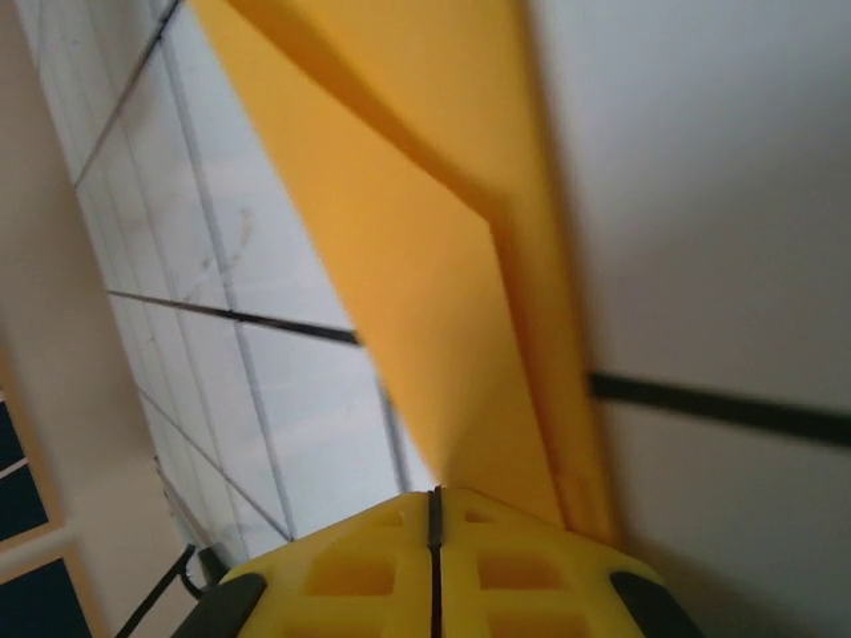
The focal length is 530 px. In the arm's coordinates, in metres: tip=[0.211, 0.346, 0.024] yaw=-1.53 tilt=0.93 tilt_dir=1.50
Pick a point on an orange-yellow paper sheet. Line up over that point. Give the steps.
Orange-yellow paper sheet: pixel (394, 112)
Spot straight below the gripper: (487, 490)
Gap right in the image ≈ -0.015 m
Gap up in the image ≈ 0.068 m
Image right, in the arm's axes = (cos(yaw), sin(yaw)) = (cos(-1.53), sin(-1.53)) = (0.041, -0.999)
Image up, in the arm's axes = (-sin(yaw), cos(yaw)) = (0.999, 0.041)
Move = gap right · image right + gap up · image up = -0.015 · (0.041, -0.999) + 0.068 · (0.999, 0.041) = (0.067, 0.018) m
New position = tip + move = (0.211, 0.346) + (0.067, 0.018) = (0.278, 0.364) m
Distance to move = √(0.067² + 0.018²) = 0.069 m
Already lined up (within 0.02 m)? 0.069 ≥ 0.02, so no
